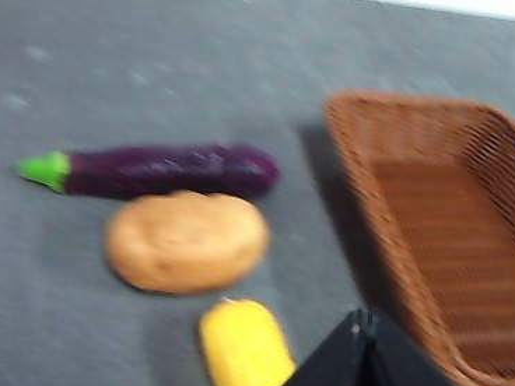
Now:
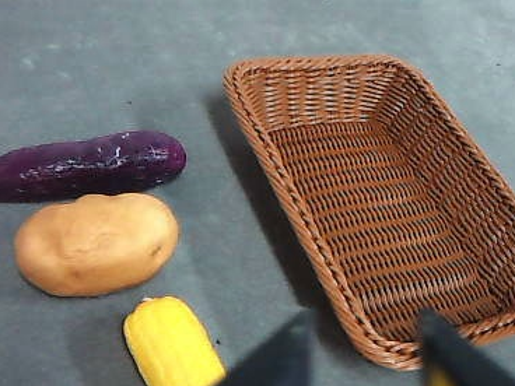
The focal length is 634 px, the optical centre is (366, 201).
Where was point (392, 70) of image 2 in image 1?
[488, 117]
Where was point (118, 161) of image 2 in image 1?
[215, 168]
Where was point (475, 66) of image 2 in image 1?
out of view
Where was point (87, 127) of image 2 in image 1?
[185, 140]
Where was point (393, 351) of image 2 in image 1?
[482, 384]
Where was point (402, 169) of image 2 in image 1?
[490, 215]
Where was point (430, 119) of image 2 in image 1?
out of view
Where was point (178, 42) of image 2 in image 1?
[278, 77]
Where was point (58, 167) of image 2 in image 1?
[157, 165]
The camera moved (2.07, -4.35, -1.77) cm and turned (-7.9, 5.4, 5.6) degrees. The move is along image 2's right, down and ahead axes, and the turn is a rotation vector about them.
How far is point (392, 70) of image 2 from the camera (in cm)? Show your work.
Match in image 1: (488, 117)
Lens distortion: small
With the camera's turn undone = (488, 117) rotated by (7.9, -5.4, -5.6) degrees = (416, 19)
Disparity in y = 19 - 70 = -51 px
Pixels from centre = 19 - 201 = -182 px
Depth = (focal length * move down - pixels from centre * move ahead) / disparity = (634 * (-4.35) - (-182) * (-1.77)) / (-51) = (-2757.9 - 322.14) / (-51) = -3080.04 / (-51) = 60.4 cm
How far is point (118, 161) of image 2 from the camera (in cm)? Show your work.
Match in image 1: (215, 168)
Lens distortion: small
With the camera's turn undone = (215, 168) rotated by (7.9, -5.4, -5.6) degrees = (140, 96)
Disparity in y = 96 - 161 = -65 px
Pixels from centre = 96 - 201 = -105 px
Depth = (focal length * move down - pixels from centre * move ahead) / disparity = (634 * (-4.35) - (-105) * (-1.77)) / (-65) = (-2757.9 - 185.85) / (-65) = -2943.75 / (-65) = 45.3 cm
